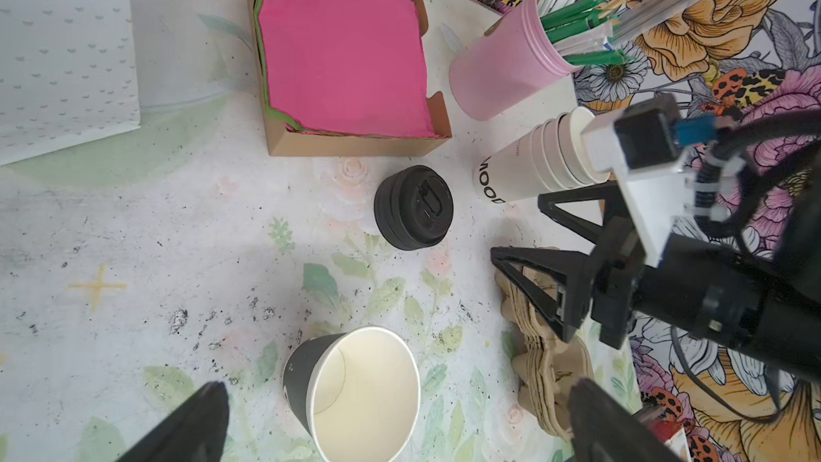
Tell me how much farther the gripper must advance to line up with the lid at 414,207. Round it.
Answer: 11 inches
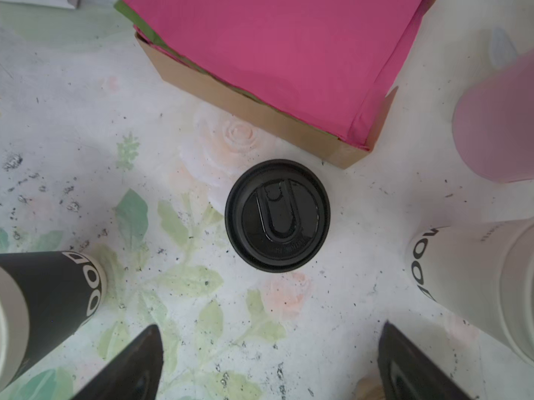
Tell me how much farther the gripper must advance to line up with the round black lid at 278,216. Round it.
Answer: 5 inches
